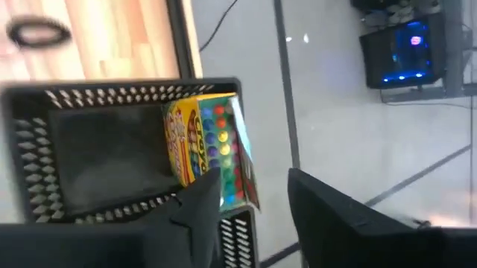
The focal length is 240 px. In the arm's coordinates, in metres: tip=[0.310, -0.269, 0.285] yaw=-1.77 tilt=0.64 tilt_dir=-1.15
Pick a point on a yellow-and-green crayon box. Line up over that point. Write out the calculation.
Yellow-and-green crayon box: pixel (209, 145)
Going straight down, the gripper lands at: (192, 160)
Offset right in the picture ≈ -0.005 m, ignoring height (the point only appears right of the landing spot because of the viewpoint)
Offset up in the picture ≈ 0.012 m
Picture right, in the arm's axes = (cos(yaw), sin(yaw)) = (cos(-1.77), sin(-1.77)) = (-0.198, -0.980)
Picture up, in the arm's axes = (-sin(yaw), cos(yaw)) = (0.980, -0.198)
Move = offset right · picture right + offset up · picture up = -0.005 · (-0.198, -0.980) + 0.012 · (0.980, -0.198) = (0.013, 0.003) m
Goal = tip + move = (0.310, -0.269) + (0.013, 0.003) = (0.323, -0.266) m
Length of the move = √(0.013² + 0.003²) = 0.013 m
Already lined up (within 0.02 m)? 0.013 < 0.02, so yes
